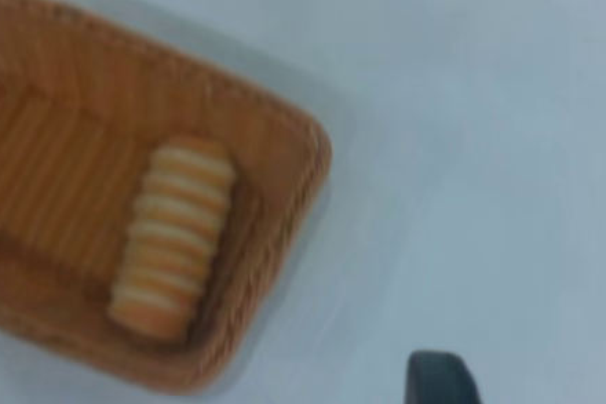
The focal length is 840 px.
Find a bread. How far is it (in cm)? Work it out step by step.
Location: (181, 204)
Edges: (143, 334), (202, 139)
Span in the image = √((202 - 143)² + (334 - 139)²) = 204 px
True span ≈ 13.9 cm
Distance from the camera = focal length · true span / span in the image = 840 · 13.9 / 204 = 57.2 cm
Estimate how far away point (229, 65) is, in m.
0.64
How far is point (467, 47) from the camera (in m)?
0.64
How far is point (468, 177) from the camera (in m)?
0.61
